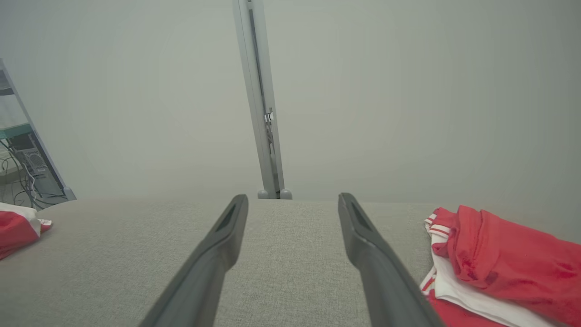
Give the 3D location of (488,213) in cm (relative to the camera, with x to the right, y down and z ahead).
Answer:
(25.4, 6.5, 27.8)

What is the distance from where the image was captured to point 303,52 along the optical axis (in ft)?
1.859

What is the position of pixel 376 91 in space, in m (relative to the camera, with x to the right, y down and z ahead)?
(0.217, -0.177, 0.562)

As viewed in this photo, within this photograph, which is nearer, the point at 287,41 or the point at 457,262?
the point at 457,262

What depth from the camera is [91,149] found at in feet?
2.793

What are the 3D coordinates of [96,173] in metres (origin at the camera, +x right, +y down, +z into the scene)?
(-0.790, 0.046, 0.900)

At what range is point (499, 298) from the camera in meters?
0.187

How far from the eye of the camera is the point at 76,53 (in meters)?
0.698

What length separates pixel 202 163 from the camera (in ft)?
2.500

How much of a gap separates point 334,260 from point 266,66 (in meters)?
0.515

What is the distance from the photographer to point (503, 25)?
1.469 feet

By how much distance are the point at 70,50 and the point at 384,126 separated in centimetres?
101.0

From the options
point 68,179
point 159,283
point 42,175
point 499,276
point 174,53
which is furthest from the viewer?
point 42,175

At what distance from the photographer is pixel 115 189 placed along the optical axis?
0.911m

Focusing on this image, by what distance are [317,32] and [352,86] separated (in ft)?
0.518

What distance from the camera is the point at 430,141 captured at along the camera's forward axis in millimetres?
576

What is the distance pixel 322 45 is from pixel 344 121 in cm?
20.1

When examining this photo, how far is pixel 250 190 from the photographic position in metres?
0.762

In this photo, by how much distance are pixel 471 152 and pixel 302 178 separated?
458mm

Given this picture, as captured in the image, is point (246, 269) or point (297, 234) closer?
point (246, 269)

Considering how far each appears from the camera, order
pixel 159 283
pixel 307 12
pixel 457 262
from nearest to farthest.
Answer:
pixel 457 262 < pixel 159 283 < pixel 307 12

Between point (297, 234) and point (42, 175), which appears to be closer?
point (297, 234)

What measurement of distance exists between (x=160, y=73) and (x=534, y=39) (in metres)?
0.930
